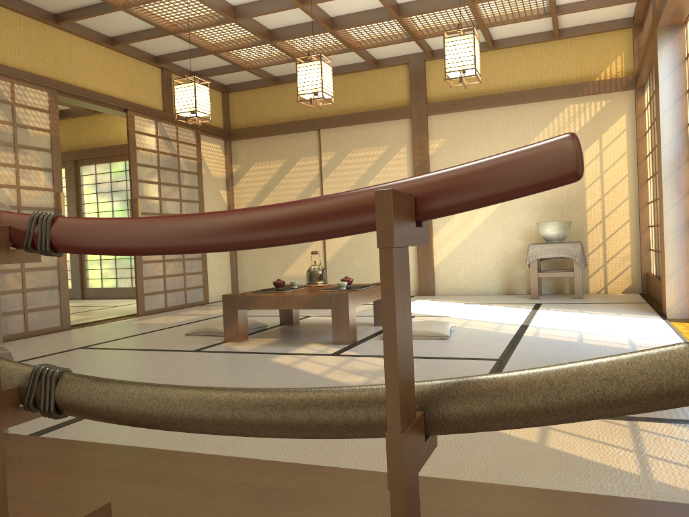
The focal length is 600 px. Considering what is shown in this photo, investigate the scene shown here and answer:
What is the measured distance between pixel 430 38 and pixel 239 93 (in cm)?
290

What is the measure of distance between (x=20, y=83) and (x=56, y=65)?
0.60 meters

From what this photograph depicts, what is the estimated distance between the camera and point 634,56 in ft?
21.2

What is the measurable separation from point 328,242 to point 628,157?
146 inches

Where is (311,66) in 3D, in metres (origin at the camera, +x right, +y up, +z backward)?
(-0.25, 1.48, -4.61)

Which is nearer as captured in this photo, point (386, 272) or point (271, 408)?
point (386, 272)

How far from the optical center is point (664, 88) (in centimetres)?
456

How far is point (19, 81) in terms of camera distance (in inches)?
206

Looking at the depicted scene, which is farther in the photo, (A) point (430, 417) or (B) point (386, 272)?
(A) point (430, 417)

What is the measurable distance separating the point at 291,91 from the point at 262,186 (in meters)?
1.36

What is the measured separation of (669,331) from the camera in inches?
156

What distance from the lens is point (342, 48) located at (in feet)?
22.6

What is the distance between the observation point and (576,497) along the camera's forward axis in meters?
1.23

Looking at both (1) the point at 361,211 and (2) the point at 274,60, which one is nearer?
(1) the point at 361,211

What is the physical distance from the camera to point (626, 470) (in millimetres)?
1687

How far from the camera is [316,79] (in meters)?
4.60

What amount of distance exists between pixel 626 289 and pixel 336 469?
19.9 feet

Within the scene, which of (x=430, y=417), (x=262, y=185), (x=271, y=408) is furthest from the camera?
(x=262, y=185)

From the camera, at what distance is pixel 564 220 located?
22.5 ft

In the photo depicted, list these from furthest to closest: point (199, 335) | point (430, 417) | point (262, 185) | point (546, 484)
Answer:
point (262, 185) > point (199, 335) > point (546, 484) > point (430, 417)

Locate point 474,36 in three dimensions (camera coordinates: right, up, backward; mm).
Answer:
(905, 1545, -4146)

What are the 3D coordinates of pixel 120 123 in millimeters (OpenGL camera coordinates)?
(-3446, 2072, -9165)

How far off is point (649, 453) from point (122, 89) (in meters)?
6.32
